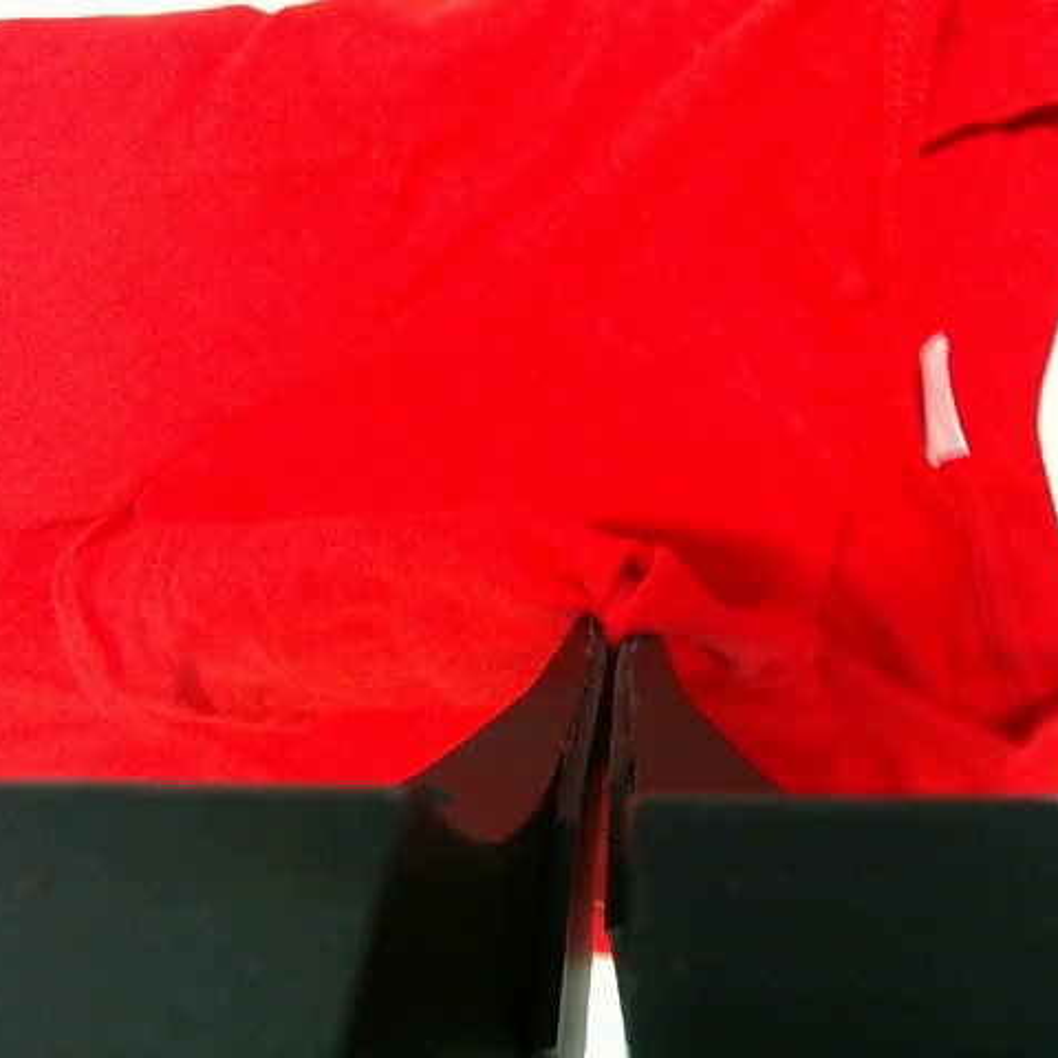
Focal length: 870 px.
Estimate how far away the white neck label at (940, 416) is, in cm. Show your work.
Physical size ≈ 2.8 cm
Opposite edges: (926, 342), (949, 459)
Size in pixels = √((949 - 926)² + (459 - 342)²) = 119 px
Depth = focal length × physical size / size in pixels = 870 × 2.8 / 119 = 20.5 cm
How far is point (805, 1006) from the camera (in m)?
0.029
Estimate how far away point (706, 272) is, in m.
0.203
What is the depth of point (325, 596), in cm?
21.0
